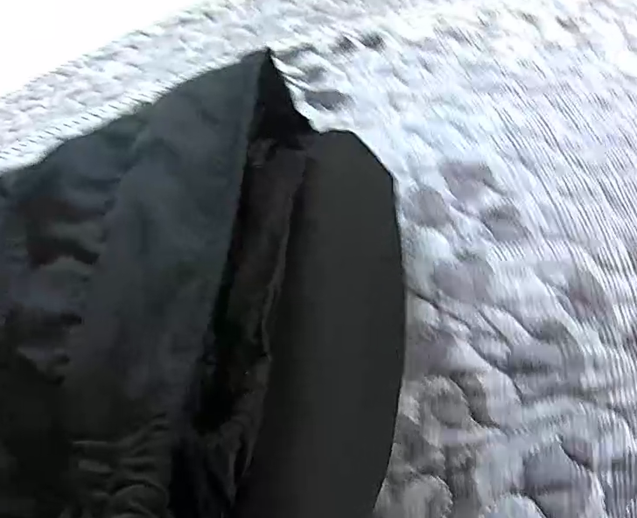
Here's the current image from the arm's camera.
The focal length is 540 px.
Judge whether the spot at (x=605, y=171) lies more than 30 centimetres away from the camera. (yes/no)
no

Judge whether the spot at (x=114, y=230) lies more than 5 centimetres away from the camera. (yes/no)
yes

Judge whether the pants seen at (x=91, y=328) lies more than 7.1 centimetres away from the camera. (yes/no)
yes

Judge whether the spot at (x=573, y=337) lies more than 20 centimetres away from the camera. (yes/no)
no

Judge whether the spot at (x=319, y=106) lies more than 50 centimetres away from the camera. (yes/no)
no

Judge whether the spot at (x=80, y=322) lies more than 30 centimetres away from the camera. (yes/no)
no

